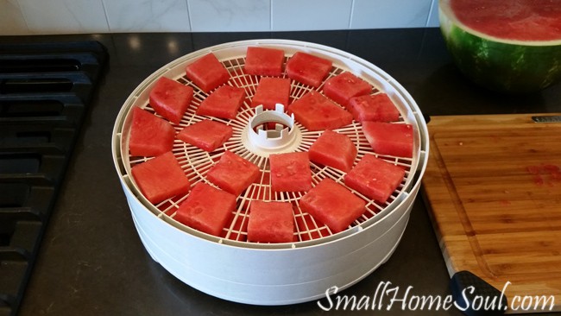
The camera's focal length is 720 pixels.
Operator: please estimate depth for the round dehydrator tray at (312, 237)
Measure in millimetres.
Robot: 786mm.
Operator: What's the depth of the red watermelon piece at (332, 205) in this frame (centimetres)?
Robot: 79.0cm.
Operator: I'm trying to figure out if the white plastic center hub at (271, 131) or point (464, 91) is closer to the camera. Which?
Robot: The white plastic center hub at (271, 131).
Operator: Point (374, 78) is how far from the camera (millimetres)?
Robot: 958mm.
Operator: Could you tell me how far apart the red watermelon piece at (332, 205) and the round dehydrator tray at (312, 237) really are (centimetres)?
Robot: 4.2cm.
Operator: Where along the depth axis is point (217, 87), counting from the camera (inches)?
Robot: 37.8in.
